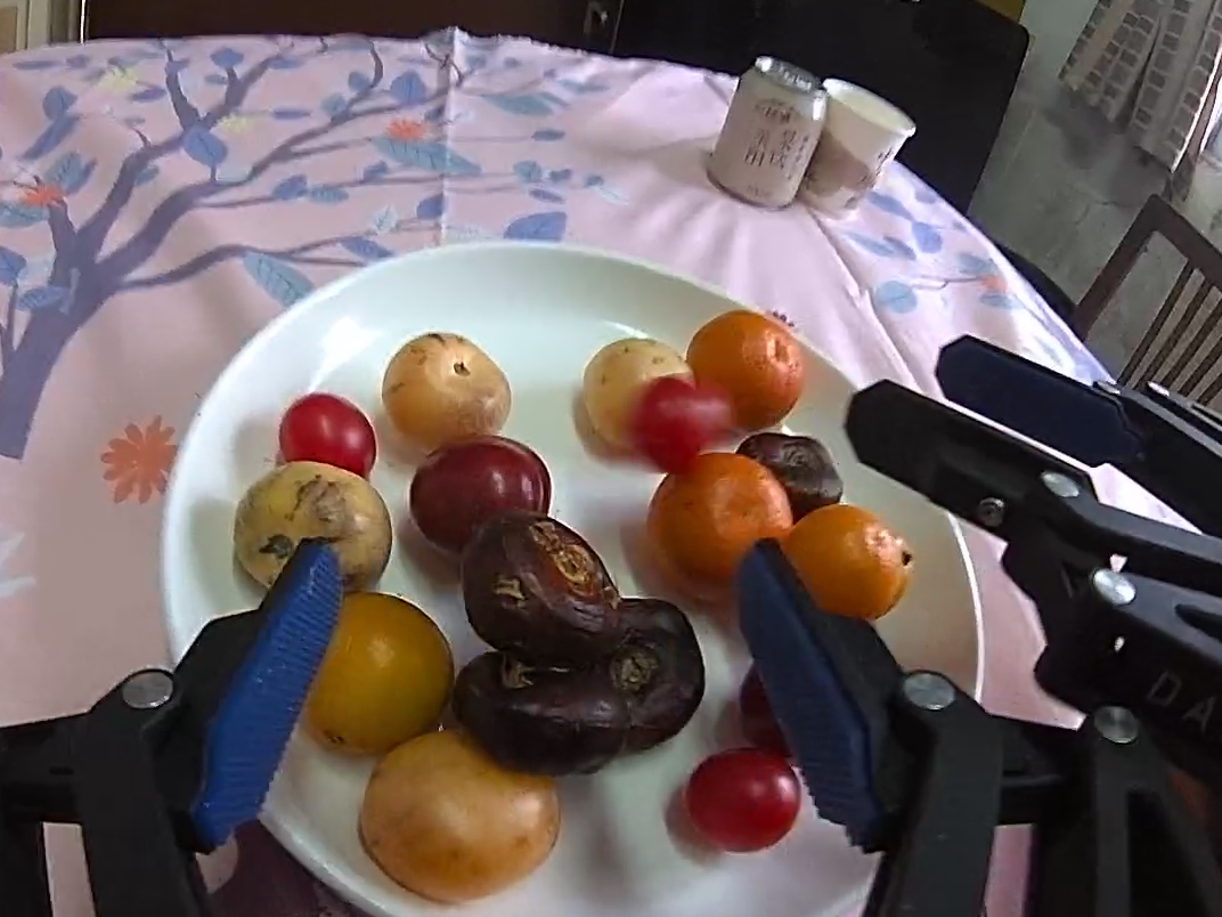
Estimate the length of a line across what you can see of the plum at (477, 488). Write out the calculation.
Actual span ≈ 3.9 cm
Edge pixels: (412, 520), (540, 458)
Apparent span = sqrt((540 - 412)^2 + (520 - 458)^2) = 142 px
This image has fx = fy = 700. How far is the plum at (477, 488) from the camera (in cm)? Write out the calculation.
Distance = focal length * actual span / apparent span = 700 * 3.9 / 142 = 19.2 cm
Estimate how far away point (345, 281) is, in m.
0.238
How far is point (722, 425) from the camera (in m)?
0.215
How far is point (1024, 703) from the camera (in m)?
0.198
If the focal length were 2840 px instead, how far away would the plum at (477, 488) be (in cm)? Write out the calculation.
Distance = focal length * actual span / apparent span = 2840 * 3.9 / 142 = 78.0 cm
